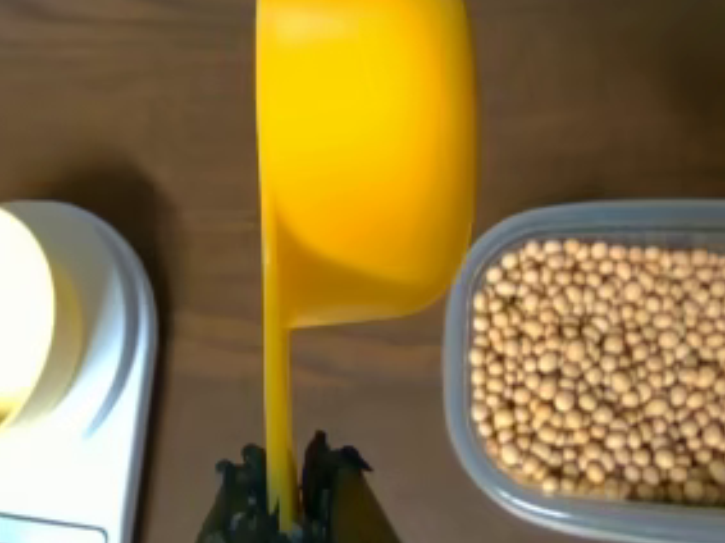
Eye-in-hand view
- Taking depth into account, what's the distance between the surface at column 236, row 52 and the surface at column 178, row 1? Reply in plain English.
- The actual distance between the surface at column 236, row 52 and the surface at column 178, row 1 is close to 5.7 centimetres.
- Between the surface at column 236, row 52 and the surface at column 667, row 326, which is further from where the shot was taken? Reply in plain English.
- Comparing the surface at column 667, row 326 with the surface at column 236, row 52, the object at greater depth is the surface at column 236, row 52.
- Distance of the surface at column 178, row 1 from the lens? Reply in plain English.
- The depth of the surface at column 178, row 1 is 48.2 centimetres.
- Is the gap between the camera and the surface at column 39, row 377 smaller than 20 centimetres?
- no
- Does the surface at column 669, row 47 fall at a range of less than 20 centimetres from the camera?
- no
- What's the depth of the surface at column 8, row 331 in this frame? Reply in plain English.
- The distance between the camera and the surface at column 8, row 331 comes out to 39.7 centimetres.
